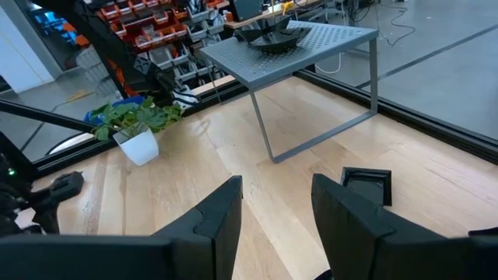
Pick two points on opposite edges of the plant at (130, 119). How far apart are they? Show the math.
Actual size ≈ 17.8 cm
Edge pixels: (100, 124), (181, 111)
Apparent size = √((181 − 100)² + (124 − 111)²) = 82 px
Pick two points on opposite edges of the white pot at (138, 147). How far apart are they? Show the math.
Actual size ≈ 6.4 cm
Edge pixels: (123, 152), (152, 135)
Apparent size = √((152 − 123)² + (152 − 135)²) = 34 px
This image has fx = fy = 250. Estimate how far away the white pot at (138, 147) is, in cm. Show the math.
Depth = focal length × actual size / apparent size = 250 × 6.4 / 34 = 47.1 cm
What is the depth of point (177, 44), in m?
2.137
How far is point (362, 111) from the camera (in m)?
0.494
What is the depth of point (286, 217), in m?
0.339
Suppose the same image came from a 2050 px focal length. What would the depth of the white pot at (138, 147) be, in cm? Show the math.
Depth = focal length × actual size / apparent size = 2050 × 6.4 / 34 = 385.9 cm
